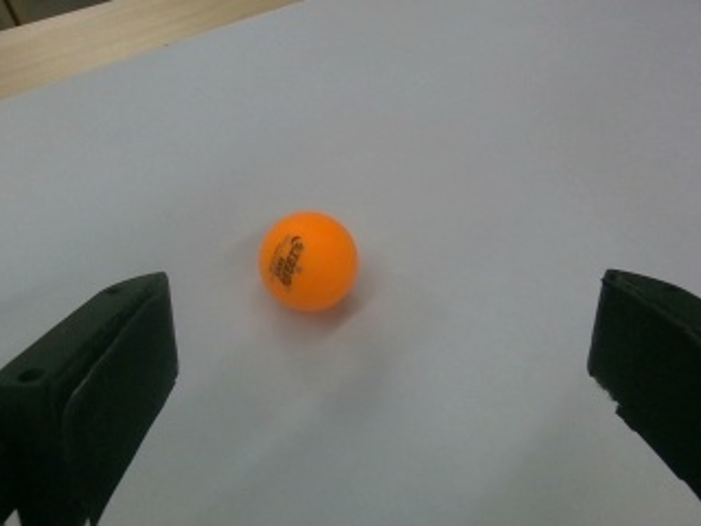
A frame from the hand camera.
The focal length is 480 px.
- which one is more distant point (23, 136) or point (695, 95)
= point (695, 95)
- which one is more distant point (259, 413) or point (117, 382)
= point (259, 413)
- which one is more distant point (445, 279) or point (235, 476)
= point (445, 279)
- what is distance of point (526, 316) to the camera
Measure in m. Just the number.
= 0.22
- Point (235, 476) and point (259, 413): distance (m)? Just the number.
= 0.02
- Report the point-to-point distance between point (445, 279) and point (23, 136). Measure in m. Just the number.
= 0.23
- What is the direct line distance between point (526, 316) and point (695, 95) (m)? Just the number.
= 0.24
